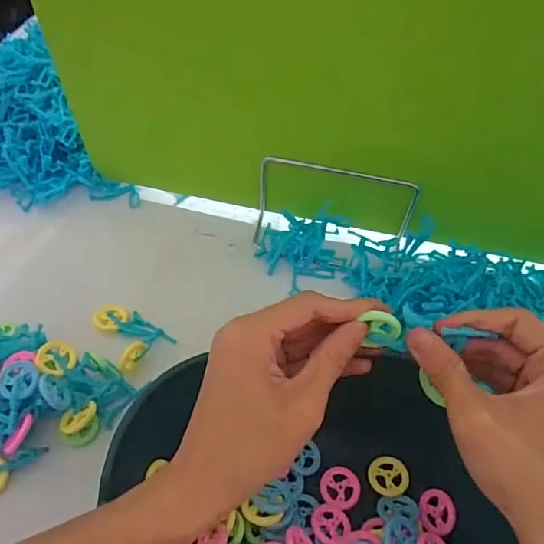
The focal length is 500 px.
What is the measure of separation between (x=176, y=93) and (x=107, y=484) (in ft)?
1.455

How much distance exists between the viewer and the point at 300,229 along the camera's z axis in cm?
49.0

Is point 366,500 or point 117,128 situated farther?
point 117,128

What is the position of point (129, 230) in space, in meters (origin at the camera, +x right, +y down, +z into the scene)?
(-0.151, -0.044, 0.525)

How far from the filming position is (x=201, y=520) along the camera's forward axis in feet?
0.744

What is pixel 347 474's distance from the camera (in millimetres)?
377

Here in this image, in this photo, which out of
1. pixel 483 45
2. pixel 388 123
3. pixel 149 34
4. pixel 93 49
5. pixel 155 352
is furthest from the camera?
pixel 388 123

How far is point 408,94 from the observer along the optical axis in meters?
0.642

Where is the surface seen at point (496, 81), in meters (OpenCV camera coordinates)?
(0.269, -0.229, 0.596)

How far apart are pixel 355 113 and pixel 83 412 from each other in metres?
0.495

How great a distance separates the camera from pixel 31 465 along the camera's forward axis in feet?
1.249

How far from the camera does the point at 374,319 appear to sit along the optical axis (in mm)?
271

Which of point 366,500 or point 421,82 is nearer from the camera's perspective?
point 366,500

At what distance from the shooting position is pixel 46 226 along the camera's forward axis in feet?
1.711

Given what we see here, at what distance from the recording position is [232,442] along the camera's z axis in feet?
0.761

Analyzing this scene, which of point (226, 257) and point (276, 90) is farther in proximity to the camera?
point (276, 90)

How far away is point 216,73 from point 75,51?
18.4 centimetres

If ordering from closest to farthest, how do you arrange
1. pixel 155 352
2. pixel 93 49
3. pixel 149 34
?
pixel 155 352, pixel 93 49, pixel 149 34

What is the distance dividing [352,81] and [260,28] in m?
0.136

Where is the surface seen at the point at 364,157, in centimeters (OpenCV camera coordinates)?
(12.6, -15.6, 67.4)

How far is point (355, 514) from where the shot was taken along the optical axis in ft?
1.180

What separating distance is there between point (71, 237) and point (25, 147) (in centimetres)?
11.2

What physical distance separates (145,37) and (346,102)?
26.9 cm
